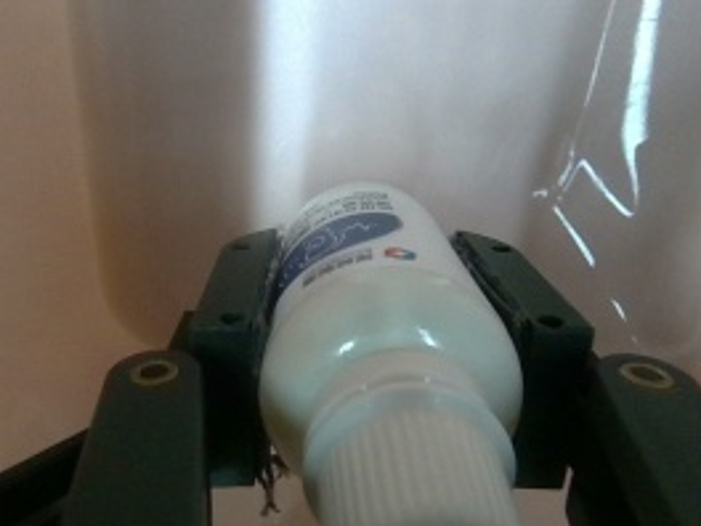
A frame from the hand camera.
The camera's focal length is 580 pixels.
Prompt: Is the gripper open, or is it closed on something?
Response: The gripper is closed on a white bottle.

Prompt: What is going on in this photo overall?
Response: A black two-jawed gripper has a white plastic bottle with a blue and white label between its jaws. Behind it is a smooth, pale pinkish surface with a bright vertical reflection, and some shiny, clear plastic-like material is at the right.

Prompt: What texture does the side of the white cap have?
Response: Fine parallel ridges

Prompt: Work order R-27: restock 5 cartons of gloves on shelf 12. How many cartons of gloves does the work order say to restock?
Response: The work order says to restock 5 cartons.

Prompt: What is the distance between the spot at pixel (609, 391) and the small bottle at (383, 346), measured point to point?
Response: 1.1 inches

Prompt: Out of the spot at pixel (208, 144) and the small bottle at (383, 346), which is closer in?
Response: the small bottle at (383, 346)

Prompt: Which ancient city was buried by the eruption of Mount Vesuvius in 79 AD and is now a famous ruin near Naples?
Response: Pompeii

